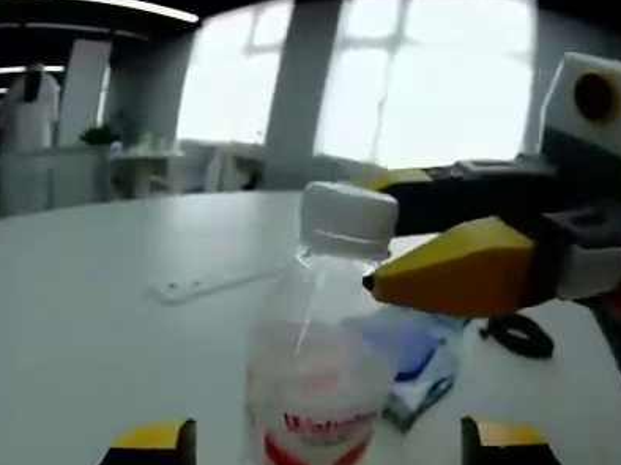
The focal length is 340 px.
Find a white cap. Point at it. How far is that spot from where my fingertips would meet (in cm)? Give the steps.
Where the fingertips would meet: pixel (313, 410), depth ≈ 12.4 cm
White cap: pixel (347, 218), depth ≈ 9.4 cm
Forward = object depth − fingertip depth = 9.4 − 12.4 = -3.0 cm
Right of the fingertips ≈ 1.0 cm
Down from the fingertips ≈ -6.8 cm
Straight-line distance = √(forward² + right² + down²) = √((-3.0)² + 1.0² + (-6.8)²) = 7.5 cm
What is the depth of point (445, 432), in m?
0.245
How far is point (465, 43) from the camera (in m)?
1.933
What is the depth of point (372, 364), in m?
0.104
